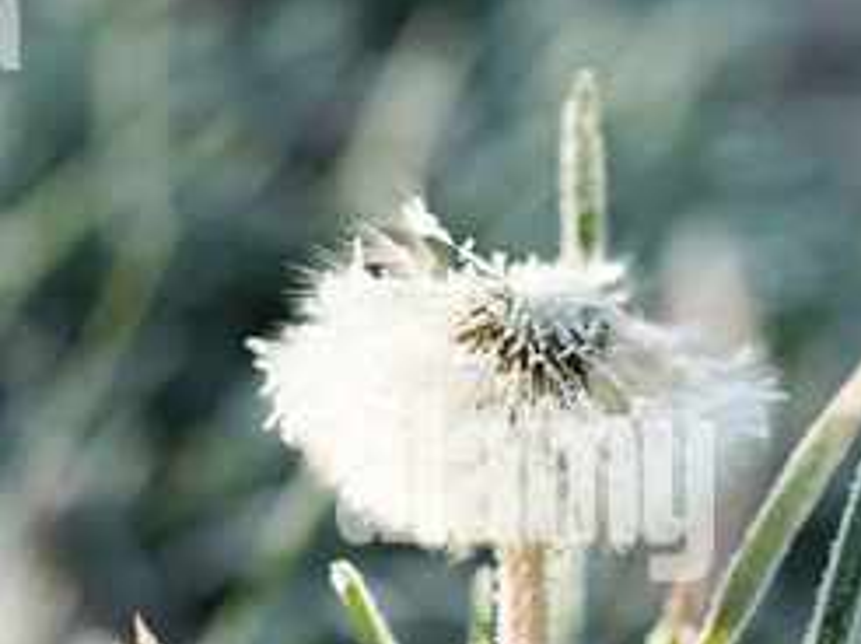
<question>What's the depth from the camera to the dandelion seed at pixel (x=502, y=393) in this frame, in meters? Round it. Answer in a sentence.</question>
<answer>The camera is separated from the dandelion seed at pixel (x=502, y=393) by 0.19 meters.</answer>
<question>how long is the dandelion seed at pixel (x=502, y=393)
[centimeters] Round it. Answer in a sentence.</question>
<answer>Judging from the image, the dandelion seed at pixel (x=502, y=393) is about 4 centimeters long.</answer>
